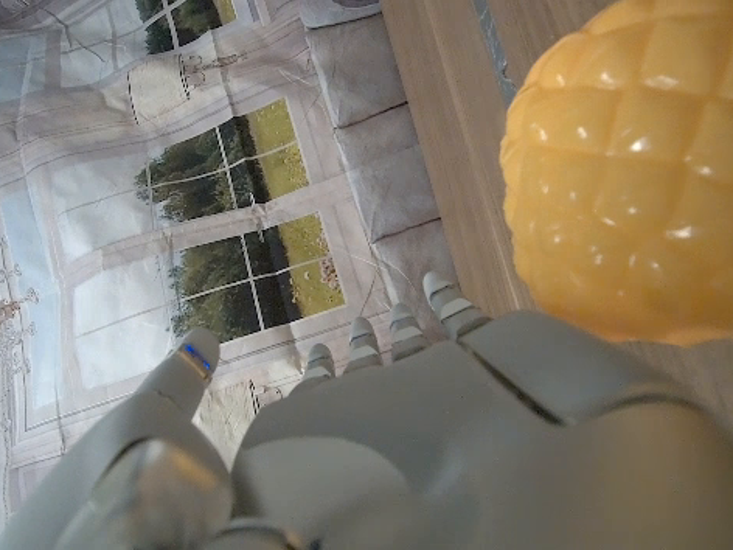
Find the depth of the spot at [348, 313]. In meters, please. roughly 0.497 m
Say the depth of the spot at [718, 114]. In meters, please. roughly 0.094 m
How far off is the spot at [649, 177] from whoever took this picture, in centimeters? roughly 10.0 cm
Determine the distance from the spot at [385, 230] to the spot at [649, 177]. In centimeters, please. roughly 43.3 cm
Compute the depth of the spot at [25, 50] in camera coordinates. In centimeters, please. roughly 60.0 cm
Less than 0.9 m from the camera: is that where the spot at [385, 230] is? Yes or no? yes
